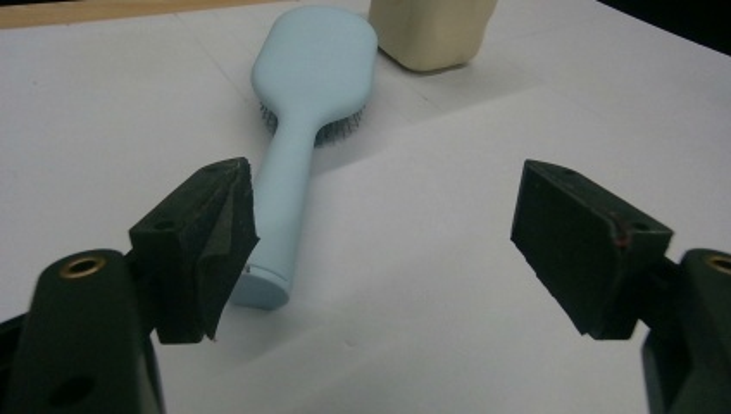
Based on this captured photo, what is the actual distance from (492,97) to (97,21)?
0.330 m

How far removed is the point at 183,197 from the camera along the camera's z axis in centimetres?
8.1

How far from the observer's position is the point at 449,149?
0.243 m

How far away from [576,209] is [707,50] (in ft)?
1.711

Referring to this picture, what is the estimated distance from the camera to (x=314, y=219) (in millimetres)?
189

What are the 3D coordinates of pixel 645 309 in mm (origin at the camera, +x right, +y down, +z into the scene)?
(56, 20, 73)

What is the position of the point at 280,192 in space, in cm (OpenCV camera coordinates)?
(-3.6, -0.6, 15.9)

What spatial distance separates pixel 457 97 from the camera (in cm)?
28.9

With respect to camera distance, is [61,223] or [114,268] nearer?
[114,268]

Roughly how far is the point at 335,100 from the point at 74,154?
143mm

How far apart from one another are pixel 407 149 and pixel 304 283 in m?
0.116

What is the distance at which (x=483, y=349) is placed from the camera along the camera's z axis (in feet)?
0.502

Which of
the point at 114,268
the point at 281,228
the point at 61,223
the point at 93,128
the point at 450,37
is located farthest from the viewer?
the point at 450,37

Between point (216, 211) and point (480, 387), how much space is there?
0.119 m

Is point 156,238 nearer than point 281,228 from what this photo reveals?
Yes

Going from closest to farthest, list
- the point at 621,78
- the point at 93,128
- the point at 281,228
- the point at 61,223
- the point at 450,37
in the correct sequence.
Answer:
the point at 281,228 → the point at 61,223 → the point at 93,128 → the point at 450,37 → the point at 621,78

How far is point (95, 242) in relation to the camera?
0.165 m

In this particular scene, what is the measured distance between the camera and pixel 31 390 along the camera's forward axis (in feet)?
0.152

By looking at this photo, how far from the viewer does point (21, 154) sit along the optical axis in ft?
0.638

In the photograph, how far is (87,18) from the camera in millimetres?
333

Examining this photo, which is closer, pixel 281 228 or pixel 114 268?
pixel 114 268

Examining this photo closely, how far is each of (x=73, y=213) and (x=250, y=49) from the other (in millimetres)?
191

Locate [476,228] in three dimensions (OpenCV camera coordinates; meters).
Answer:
(0.060, 0.012, 0.199)
